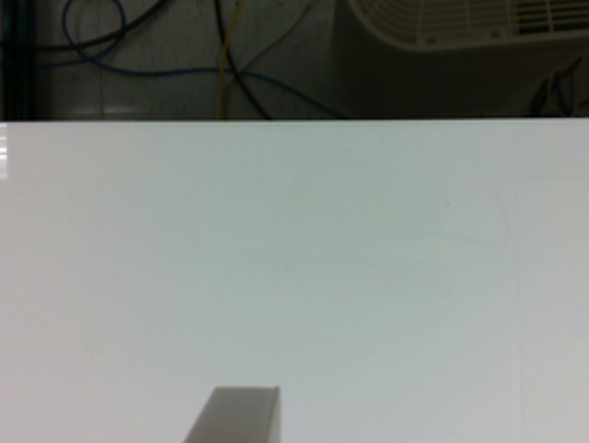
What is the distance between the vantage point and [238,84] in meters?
1.509

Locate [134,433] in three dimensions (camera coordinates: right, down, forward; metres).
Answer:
(-0.156, 0.206, 0.656)

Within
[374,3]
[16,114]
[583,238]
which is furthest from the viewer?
[16,114]

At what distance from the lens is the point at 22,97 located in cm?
150.9

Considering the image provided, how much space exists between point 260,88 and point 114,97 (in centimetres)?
32.6

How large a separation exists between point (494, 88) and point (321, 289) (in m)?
0.820

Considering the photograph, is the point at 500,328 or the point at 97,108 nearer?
the point at 500,328

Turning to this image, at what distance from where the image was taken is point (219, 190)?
655mm

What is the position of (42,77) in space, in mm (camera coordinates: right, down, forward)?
(-557, -318, 1517)

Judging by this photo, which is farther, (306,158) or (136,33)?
(136,33)

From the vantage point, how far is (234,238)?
0.656m

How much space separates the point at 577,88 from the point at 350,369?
1159 millimetres

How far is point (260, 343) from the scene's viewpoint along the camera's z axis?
2.143 ft

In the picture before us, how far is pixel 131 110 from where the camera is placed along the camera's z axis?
1528 mm

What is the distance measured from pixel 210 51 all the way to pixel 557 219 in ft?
3.463

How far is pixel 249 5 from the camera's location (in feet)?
4.920

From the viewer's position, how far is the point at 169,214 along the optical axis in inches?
25.91

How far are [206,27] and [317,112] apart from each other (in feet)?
1.024

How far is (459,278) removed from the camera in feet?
2.132

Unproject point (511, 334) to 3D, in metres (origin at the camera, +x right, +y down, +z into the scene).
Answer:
(0.211, 0.111, 0.647)

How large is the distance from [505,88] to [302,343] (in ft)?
2.852

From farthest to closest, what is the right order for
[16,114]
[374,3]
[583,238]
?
1. [16,114]
2. [374,3]
3. [583,238]
